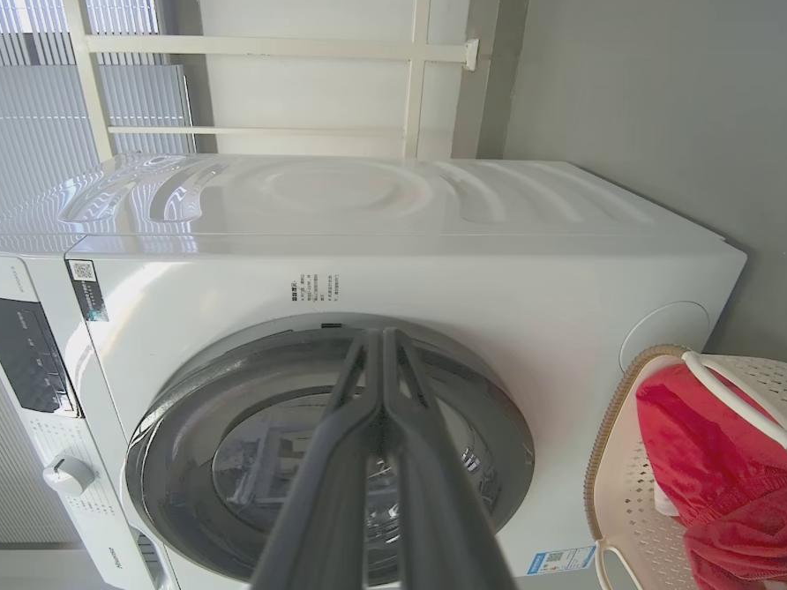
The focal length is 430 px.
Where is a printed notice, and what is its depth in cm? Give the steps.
Location: (316, 288)
Endpoints: (290, 287), (340, 287)
Apparent size = 340 − 290 = 50 px
Actual size ≈ 4.7 cm
Distance from the camera = focal length × actual size ÷ apparent size = 430 × 4.7 ÷ 50 = 40.4 cm
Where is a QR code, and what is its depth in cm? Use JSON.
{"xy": [80, 266], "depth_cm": 38.1}
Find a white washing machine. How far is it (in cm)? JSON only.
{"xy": [175, 291], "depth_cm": 40.5}
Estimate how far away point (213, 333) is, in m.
0.43
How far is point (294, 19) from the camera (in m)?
1.03
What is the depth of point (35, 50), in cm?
102.7
